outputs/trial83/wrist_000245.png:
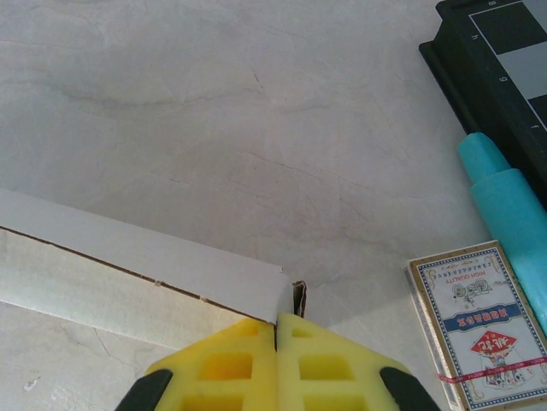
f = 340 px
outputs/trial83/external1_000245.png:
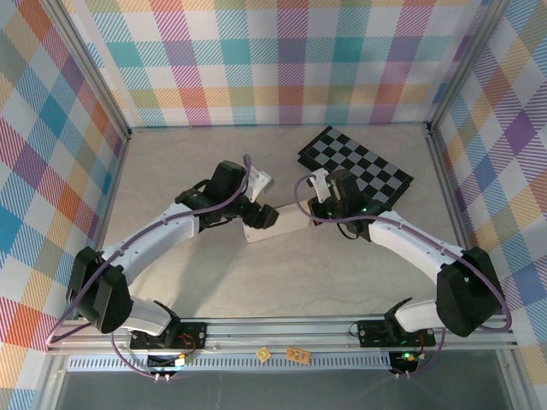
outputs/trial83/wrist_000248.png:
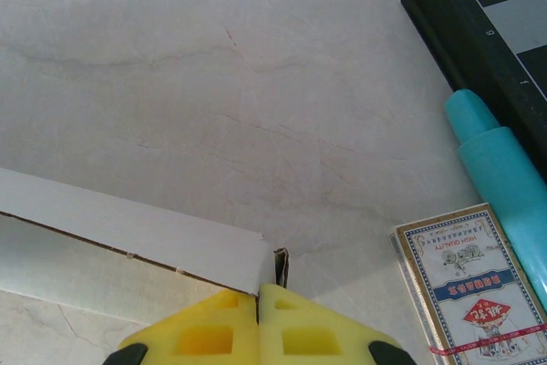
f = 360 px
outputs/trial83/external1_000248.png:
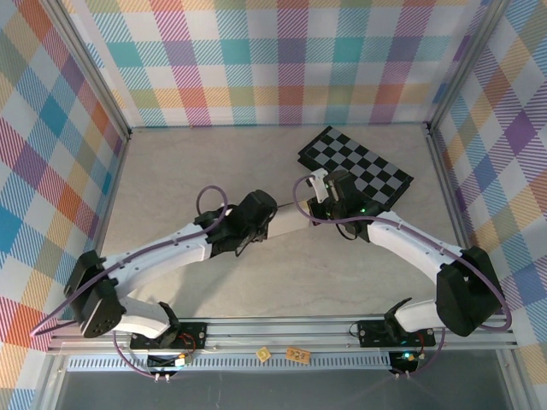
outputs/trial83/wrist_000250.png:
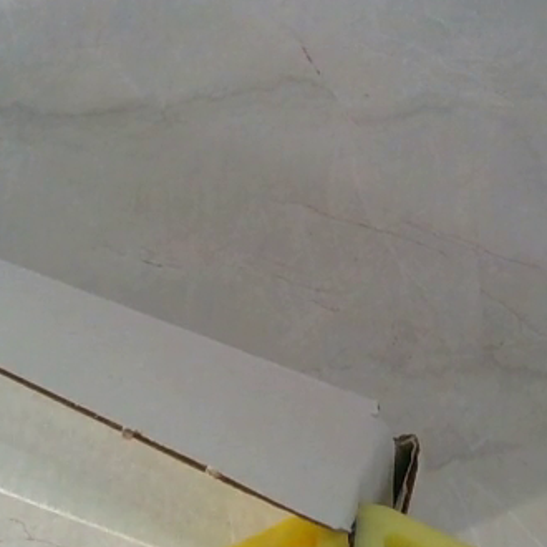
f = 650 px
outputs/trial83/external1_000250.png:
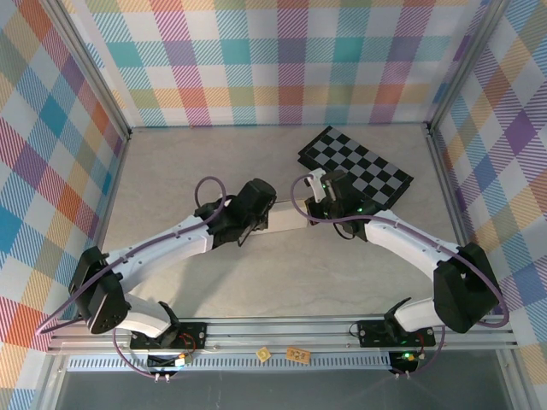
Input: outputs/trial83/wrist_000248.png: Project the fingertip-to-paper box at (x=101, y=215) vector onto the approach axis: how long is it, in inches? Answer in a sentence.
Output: Ignoring sideways offset, the paper box at (x=101, y=215) is ahead of the fingertips along the gripper's pointing direction by 0.7 inches.
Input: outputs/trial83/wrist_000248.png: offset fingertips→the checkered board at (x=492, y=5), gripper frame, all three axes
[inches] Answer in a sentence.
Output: Relative to the jaws and in their own frame, the checkered board at (x=492, y=5) is 6.2 inches right, 2.6 inches up and 7.5 inches forward.
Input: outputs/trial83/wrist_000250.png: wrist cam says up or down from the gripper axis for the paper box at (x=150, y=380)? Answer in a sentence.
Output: In the wrist camera frame, the gripper points at the paper box at (x=150, y=380) by going up.
